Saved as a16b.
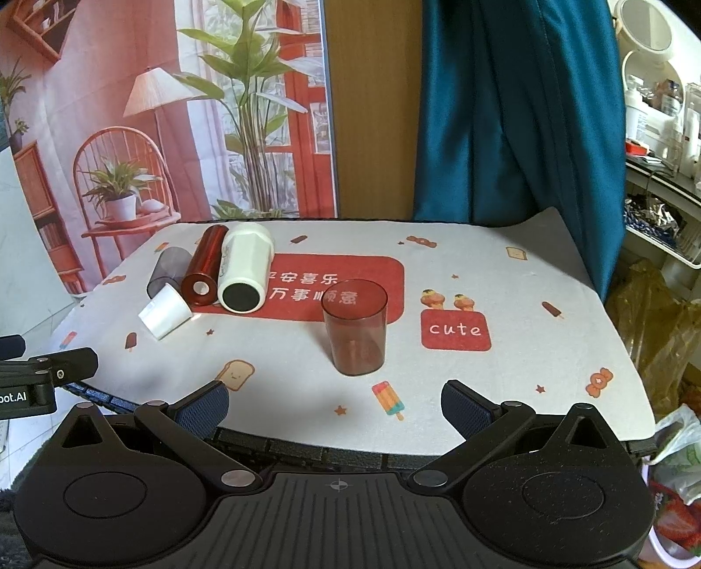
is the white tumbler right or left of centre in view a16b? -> left
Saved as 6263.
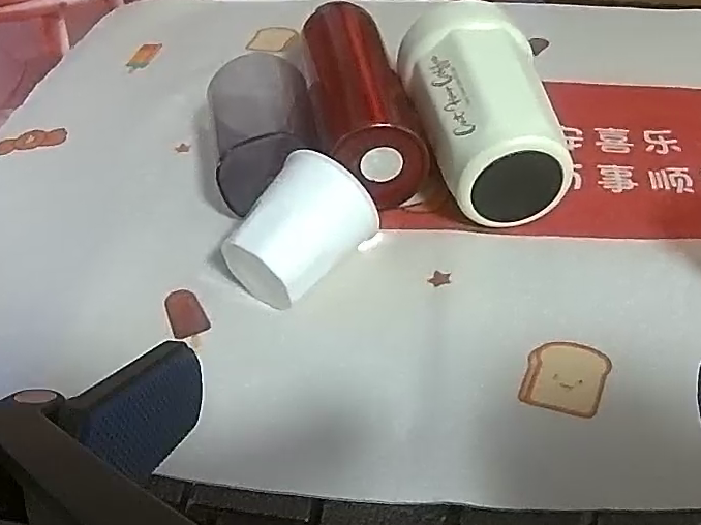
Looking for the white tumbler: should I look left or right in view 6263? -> right
